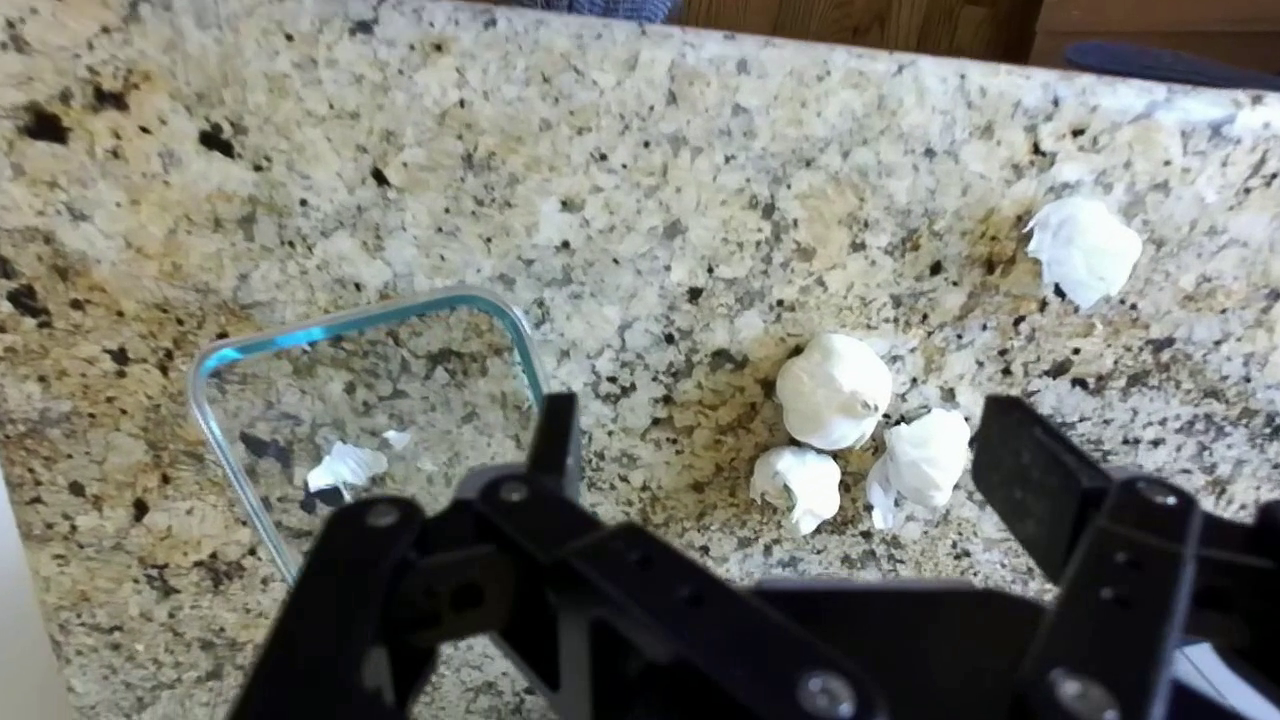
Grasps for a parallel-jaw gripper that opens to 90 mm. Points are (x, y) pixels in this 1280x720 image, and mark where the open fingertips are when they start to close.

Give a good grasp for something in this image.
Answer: [[761, 421], [899, 349]]

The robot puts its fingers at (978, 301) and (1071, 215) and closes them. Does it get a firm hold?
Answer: No

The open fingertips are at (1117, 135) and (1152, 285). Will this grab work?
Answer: No

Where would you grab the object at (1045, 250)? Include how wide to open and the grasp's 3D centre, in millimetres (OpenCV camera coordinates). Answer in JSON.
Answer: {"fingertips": [[1054, 165], [1093, 310]], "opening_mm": 86, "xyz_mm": [221, -62, 377]}

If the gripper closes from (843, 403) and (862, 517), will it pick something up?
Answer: No

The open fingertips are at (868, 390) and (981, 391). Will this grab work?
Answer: No

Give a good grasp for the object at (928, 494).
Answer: [[853, 455], [960, 461]]

